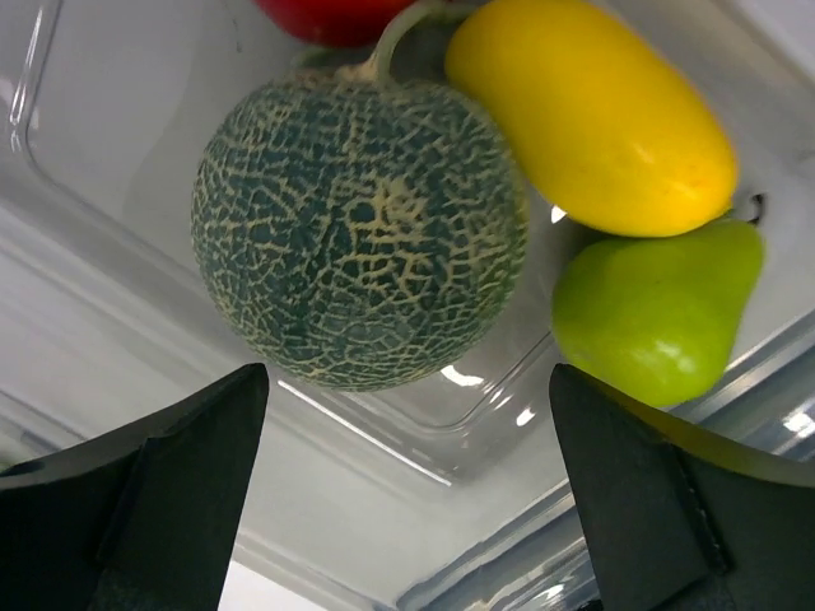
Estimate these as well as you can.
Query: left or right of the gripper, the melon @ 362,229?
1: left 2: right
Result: 1
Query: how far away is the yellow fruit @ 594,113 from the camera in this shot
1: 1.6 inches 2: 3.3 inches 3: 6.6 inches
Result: 3
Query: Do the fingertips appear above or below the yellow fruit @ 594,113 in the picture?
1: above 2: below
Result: 2
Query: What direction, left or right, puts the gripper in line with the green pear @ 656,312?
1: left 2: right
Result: 2
